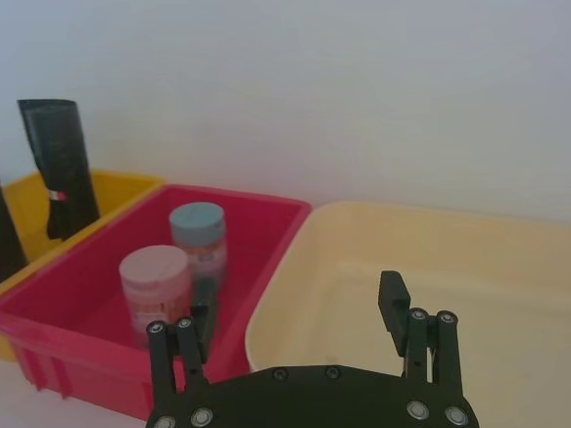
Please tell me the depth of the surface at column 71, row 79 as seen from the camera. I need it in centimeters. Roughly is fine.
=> 50 centimeters
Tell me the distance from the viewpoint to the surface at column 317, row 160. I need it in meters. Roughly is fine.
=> 0.44 meters
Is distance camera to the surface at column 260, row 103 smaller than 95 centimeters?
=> yes
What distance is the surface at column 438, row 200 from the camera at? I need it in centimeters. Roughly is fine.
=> 41 centimeters
